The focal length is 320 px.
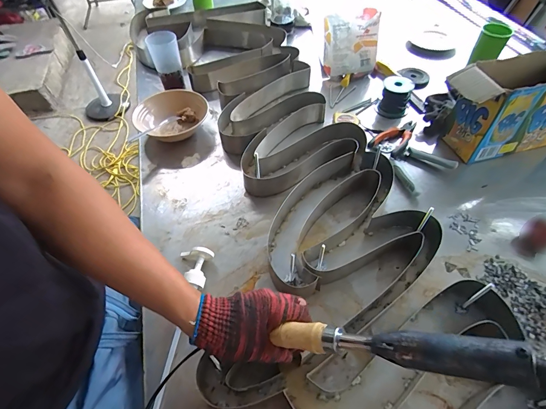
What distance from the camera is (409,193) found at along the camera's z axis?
0.62m

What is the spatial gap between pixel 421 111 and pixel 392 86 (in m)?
0.10

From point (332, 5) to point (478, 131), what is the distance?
0.85 meters

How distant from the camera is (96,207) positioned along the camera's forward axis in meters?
0.35

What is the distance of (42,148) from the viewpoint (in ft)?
1.05

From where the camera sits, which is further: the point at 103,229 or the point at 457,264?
the point at 457,264

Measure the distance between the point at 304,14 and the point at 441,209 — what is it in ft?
2.84

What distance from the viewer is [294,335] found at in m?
0.35

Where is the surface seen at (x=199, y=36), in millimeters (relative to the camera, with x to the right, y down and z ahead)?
(-231, -527, 1003)

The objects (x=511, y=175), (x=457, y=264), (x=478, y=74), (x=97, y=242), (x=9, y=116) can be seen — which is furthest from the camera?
(x=511, y=175)

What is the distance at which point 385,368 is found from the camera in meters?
0.44

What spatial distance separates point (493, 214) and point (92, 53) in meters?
2.52

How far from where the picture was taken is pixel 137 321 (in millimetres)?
499

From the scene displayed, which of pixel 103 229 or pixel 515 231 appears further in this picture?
pixel 515 231

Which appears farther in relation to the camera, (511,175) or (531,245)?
(511,175)

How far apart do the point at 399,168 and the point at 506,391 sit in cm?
39.7

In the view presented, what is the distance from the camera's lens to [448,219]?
0.58m

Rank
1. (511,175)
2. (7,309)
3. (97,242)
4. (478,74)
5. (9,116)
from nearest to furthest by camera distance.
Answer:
1. (7,309)
2. (9,116)
3. (97,242)
4. (478,74)
5. (511,175)

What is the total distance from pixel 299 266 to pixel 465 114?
1.529ft

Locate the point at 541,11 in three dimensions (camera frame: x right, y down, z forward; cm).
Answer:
(145.8, -105.0, 173.5)

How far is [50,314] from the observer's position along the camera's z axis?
30.2cm

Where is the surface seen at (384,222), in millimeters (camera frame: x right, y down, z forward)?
(196, 32, 562)

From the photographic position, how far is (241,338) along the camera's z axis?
35.6cm
